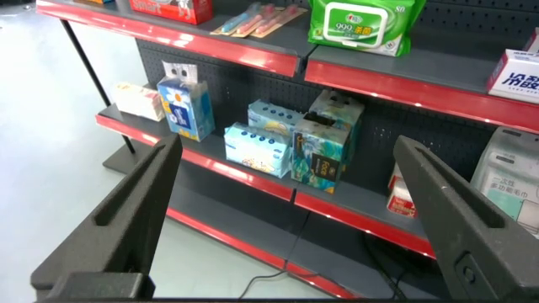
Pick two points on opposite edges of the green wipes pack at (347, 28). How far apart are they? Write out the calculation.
Real size: about 18.8 cm
Edge pixels: (310, 28), (410, 28)
Size in the image = 410 - 310 = 100 px
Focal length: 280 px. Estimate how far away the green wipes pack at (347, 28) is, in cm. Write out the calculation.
Depth = focal length * real size / size in the image = 280 * 18.8 / 100 = 52.6 cm
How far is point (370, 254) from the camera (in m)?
1.040
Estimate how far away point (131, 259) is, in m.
0.079
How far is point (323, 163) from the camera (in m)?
0.729
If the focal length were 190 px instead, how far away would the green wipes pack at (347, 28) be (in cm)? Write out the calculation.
Depth = focal length * real size / size in the image = 190 * 18.8 / 100 = 35.7 cm
